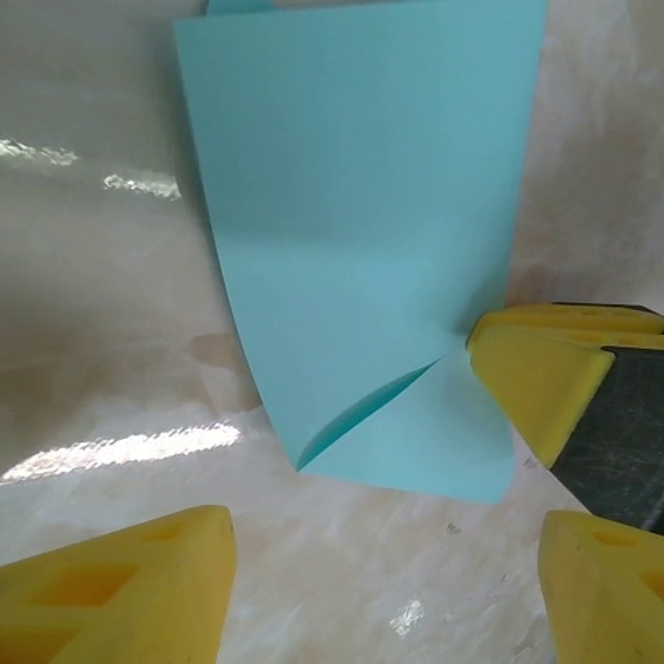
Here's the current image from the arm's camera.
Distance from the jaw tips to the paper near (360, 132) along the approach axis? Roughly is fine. approx. 6 cm
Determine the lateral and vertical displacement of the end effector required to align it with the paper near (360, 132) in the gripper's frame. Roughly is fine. left: 1 cm; up: 6 cm
